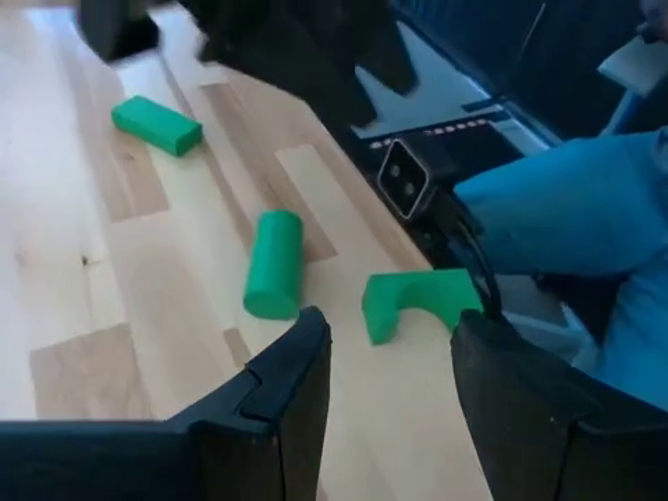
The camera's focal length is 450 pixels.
How far does the green rectangular block at pixel [144, 118] lie from the point of view of this shot?
A. 68 millimetres
B. 327 millimetres
C. 149 millimetres
B
What's the end-to-end length of the green rectangular block at pixel [144, 118]?
A. 114 millimetres
B. 199 millimetres
C. 65 millimetres
C
